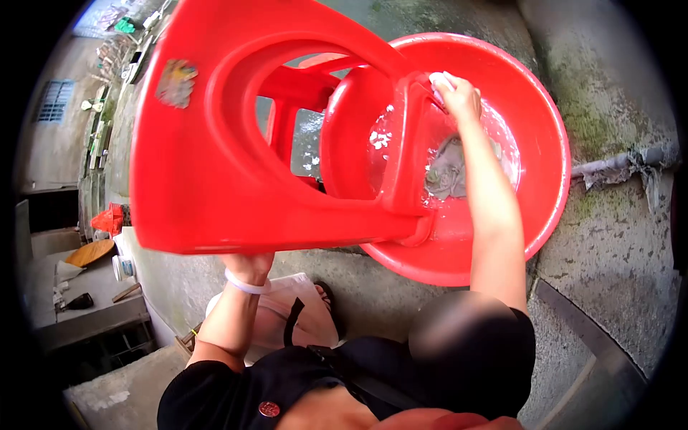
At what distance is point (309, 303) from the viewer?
1.898 feet

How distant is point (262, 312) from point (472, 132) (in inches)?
19.96

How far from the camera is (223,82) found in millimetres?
130

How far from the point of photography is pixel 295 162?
29.71 inches

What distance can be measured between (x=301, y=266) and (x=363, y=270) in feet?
0.74

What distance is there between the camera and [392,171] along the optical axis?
0.32 metres

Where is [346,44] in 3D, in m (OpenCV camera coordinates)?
(-0.007, -0.216, 0.210)

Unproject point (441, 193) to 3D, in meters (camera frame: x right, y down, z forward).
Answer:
(0.247, -0.070, 0.568)

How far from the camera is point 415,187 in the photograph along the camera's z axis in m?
0.37

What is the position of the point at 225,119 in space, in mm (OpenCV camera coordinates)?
(-104, -82, 146)

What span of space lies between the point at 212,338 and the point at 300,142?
2.198 feet

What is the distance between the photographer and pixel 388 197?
33.0 cm

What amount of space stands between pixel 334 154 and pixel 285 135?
0.562ft

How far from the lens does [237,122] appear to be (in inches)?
6.21

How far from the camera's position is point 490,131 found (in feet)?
1.69

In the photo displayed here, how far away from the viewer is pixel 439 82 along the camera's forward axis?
342mm

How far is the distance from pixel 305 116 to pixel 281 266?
1.850 feet
